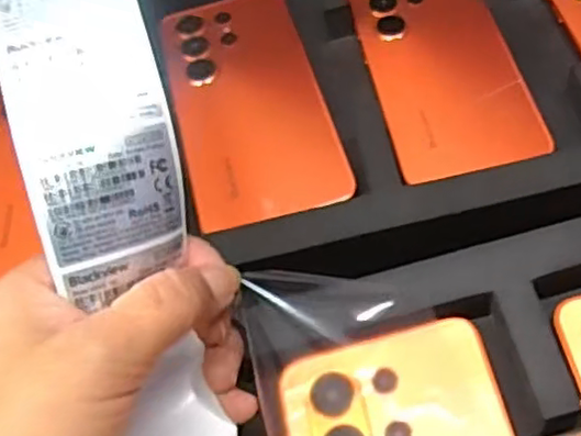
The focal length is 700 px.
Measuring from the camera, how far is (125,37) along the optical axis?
0.226 meters

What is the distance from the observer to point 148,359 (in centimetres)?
20.5

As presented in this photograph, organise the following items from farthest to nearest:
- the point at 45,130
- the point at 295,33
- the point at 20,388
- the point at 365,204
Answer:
the point at 295,33 → the point at 365,204 → the point at 45,130 → the point at 20,388

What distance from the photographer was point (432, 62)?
373mm

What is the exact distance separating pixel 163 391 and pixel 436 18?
0.258 metres

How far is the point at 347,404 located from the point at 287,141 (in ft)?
0.504

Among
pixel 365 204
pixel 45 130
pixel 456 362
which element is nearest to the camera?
pixel 45 130

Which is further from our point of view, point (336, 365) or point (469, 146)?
point (469, 146)

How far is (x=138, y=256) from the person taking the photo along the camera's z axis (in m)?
0.226

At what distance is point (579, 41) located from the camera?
36.2 cm

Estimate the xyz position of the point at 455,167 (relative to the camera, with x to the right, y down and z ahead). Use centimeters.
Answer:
(8.0, -2.4, 33.0)

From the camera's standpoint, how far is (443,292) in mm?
261

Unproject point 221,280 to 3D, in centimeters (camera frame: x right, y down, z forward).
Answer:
(-2.1, 2.0, 22.9)

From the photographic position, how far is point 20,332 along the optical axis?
210 millimetres

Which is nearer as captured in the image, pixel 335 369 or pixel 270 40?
pixel 335 369

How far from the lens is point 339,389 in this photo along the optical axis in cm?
26.1

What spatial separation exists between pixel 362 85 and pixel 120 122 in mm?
183

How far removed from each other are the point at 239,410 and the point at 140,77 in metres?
0.111

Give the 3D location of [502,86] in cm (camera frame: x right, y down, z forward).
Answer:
(11.2, -7.0, 35.5)

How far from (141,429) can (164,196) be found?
7.4 centimetres

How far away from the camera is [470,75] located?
1.190ft

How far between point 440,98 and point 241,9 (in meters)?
0.142

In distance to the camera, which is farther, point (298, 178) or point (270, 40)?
point (270, 40)
